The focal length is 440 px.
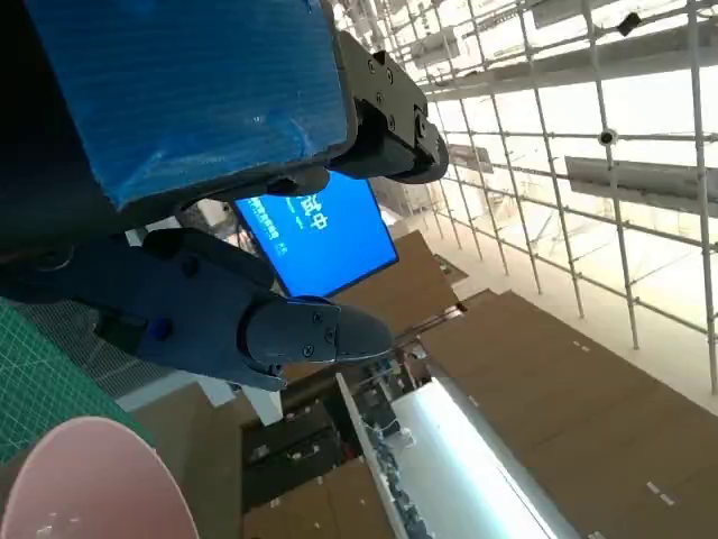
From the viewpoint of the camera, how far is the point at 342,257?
1.249 meters

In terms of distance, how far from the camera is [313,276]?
4.076 ft

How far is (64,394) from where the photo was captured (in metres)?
0.421

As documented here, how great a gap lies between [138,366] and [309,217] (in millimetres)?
589

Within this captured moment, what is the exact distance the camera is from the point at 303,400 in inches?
121.78

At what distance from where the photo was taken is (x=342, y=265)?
125.6 centimetres

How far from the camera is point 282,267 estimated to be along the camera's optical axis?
47.71 inches

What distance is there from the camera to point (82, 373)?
1.522ft

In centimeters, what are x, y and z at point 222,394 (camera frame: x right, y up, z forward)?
(-33.5, -30.3, 108.9)

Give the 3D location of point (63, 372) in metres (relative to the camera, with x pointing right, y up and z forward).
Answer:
(-0.293, -0.099, 0.434)

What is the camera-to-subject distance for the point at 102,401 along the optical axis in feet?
1.564

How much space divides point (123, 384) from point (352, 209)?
759 millimetres

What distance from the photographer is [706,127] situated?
7.819ft

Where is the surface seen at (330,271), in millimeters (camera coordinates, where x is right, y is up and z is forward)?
(-77, 3, 1252)
